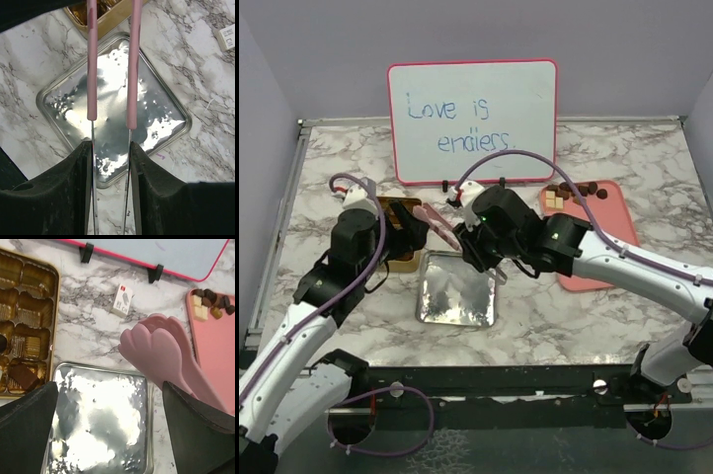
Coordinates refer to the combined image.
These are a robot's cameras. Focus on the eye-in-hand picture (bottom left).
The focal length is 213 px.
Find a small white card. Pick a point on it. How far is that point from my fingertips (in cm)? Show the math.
Where the fingertips would meet: at (109, 385), depth ≈ 14.9 cm
Small white card: at (123, 299), depth ≈ 38.6 cm
Ahead = object depth − fingertip depth = 38.6 − 14.9 = 23.7 cm
Right of the fingertips ≈ 1.5 cm
Down from the fingertips ≈ -12.6 cm
Distance = √(ahead² + right² + down²) = √(23.7² + 1.5² + (-12.6)²) = 26.9 cm
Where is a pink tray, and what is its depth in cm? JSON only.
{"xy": [223, 356], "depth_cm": 52.9}
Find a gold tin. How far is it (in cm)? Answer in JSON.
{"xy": [53, 323], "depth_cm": 27.6}
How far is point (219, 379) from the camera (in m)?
0.507
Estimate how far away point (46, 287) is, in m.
0.299
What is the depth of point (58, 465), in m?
0.298
